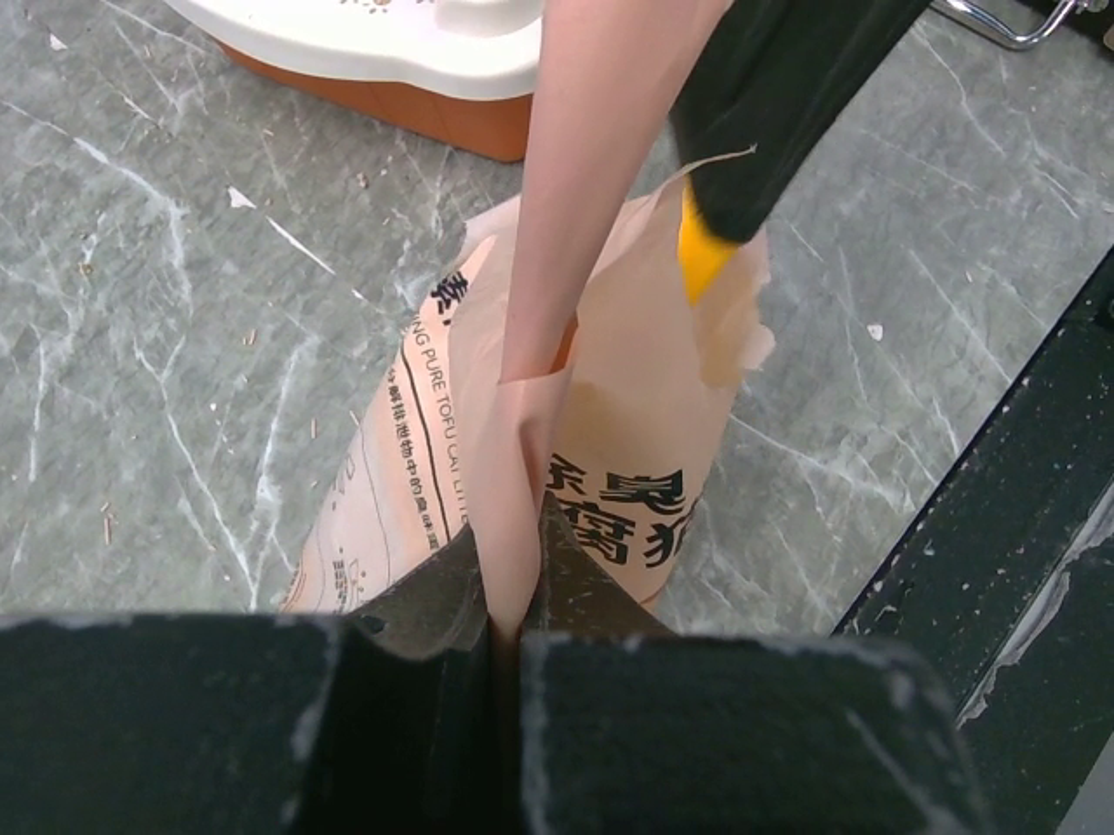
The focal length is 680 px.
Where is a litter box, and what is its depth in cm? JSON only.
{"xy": [439, 68], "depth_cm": 30.6}
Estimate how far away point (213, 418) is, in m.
0.373
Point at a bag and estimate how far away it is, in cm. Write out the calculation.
Pixel: (423, 439)
Opposite edges: (399, 355), (701, 491)
Apparent size = sqrt((701 - 399)^2 + (491 - 355)^2) = 331 px
Real size ≈ 8.9 cm
Depth = focal length * real size / apparent size = 680 * 8.9 / 331 = 18.3 cm
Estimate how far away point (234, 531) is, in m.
0.353
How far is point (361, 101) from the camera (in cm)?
41.2
